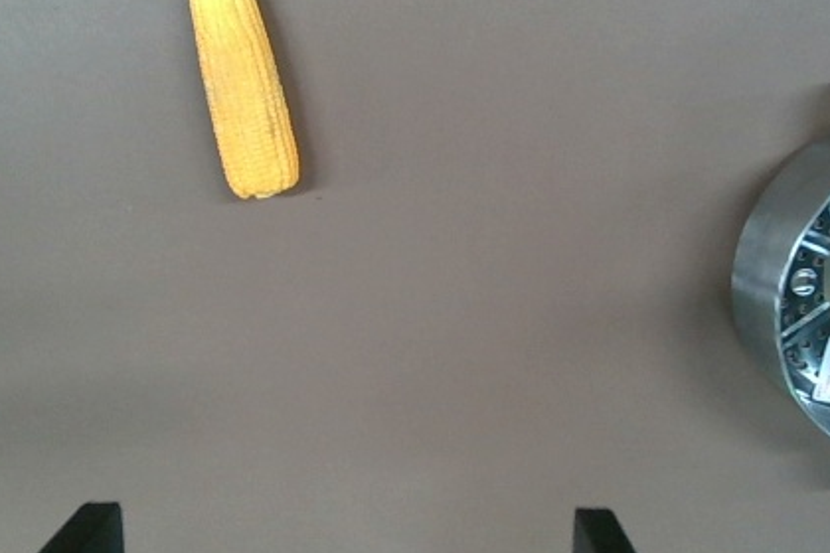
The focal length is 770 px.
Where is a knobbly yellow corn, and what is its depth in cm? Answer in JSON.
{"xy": [249, 115], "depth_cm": 50.4}
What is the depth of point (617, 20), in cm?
52.6
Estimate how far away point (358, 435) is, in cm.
60.6
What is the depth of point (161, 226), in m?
0.57
